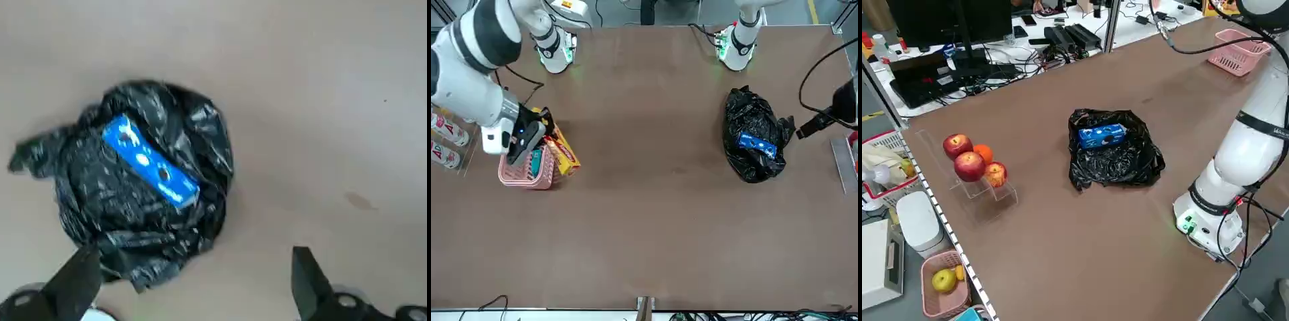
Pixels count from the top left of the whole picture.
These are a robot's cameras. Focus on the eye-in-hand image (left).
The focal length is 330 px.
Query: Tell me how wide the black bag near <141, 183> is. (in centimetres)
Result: 36.6
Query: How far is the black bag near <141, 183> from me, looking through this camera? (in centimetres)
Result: 60.7
